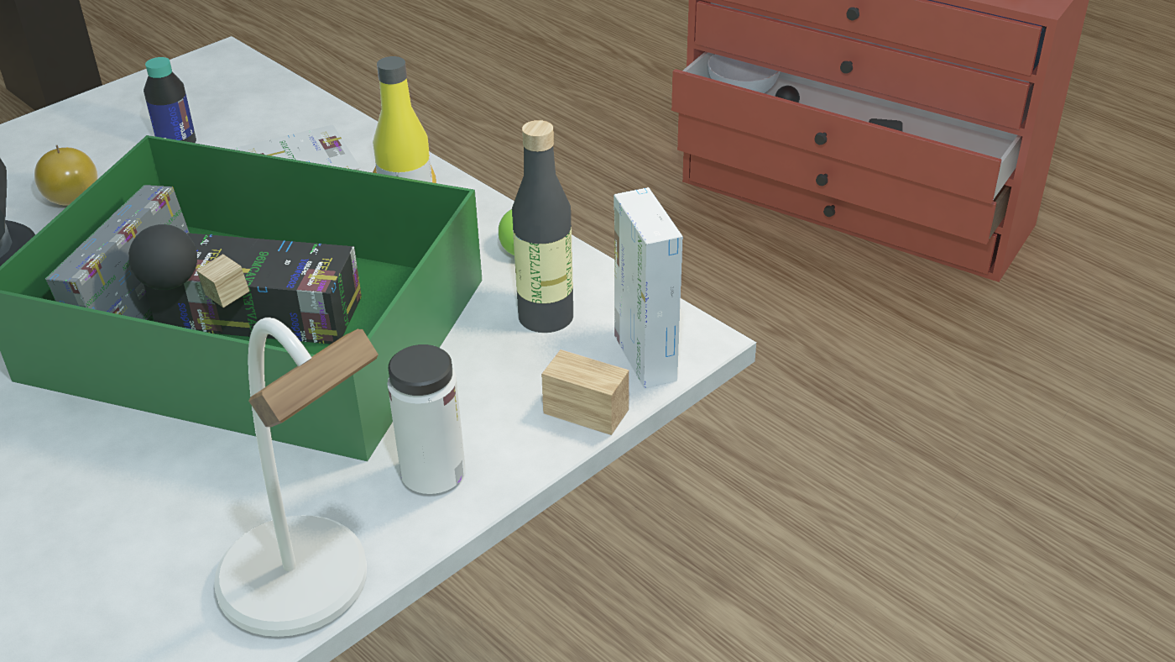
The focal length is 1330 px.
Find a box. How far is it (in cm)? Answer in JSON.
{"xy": [275, 286], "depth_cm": 136.0}
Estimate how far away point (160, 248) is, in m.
1.32
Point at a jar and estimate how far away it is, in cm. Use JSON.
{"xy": [426, 418], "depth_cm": 116.2}
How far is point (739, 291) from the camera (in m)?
2.97
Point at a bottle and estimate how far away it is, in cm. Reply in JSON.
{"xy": [542, 237], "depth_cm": 133.2}
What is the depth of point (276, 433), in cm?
127.9
